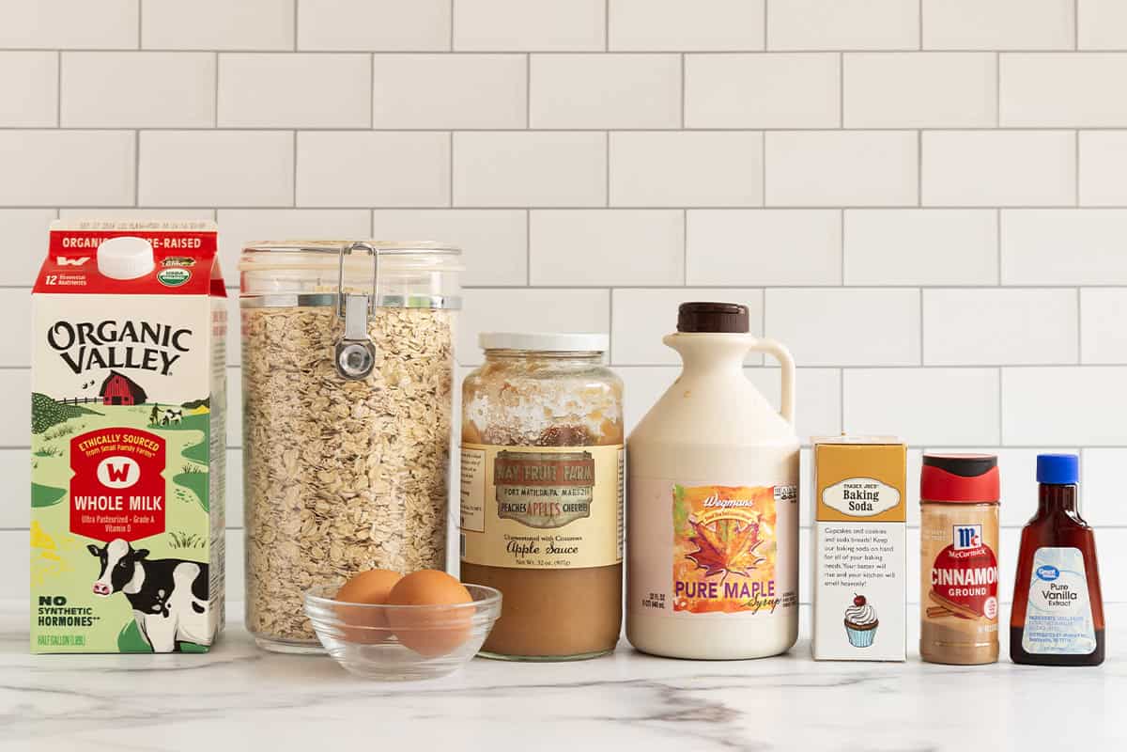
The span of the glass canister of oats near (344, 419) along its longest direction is 224 mm.
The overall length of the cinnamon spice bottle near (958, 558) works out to 113 mm.
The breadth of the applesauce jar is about 87 mm.
